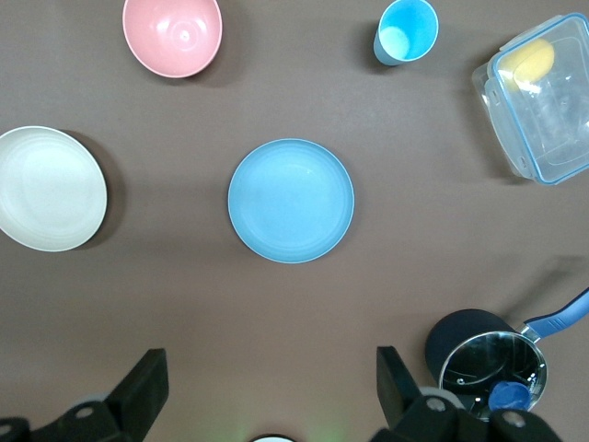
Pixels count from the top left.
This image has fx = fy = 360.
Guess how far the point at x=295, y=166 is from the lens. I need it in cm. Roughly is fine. I'd estimate 56 cm.
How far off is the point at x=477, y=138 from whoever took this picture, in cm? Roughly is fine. The camera is 56 cm from the point at x=477, y=138.
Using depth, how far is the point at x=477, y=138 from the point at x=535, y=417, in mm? Estimated: 547 mm.
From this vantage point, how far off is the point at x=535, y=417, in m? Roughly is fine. Roughly 0.09 m.
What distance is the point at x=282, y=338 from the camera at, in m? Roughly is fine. I'd say 0.62 m.
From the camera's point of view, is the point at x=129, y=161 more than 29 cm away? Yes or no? Yes.
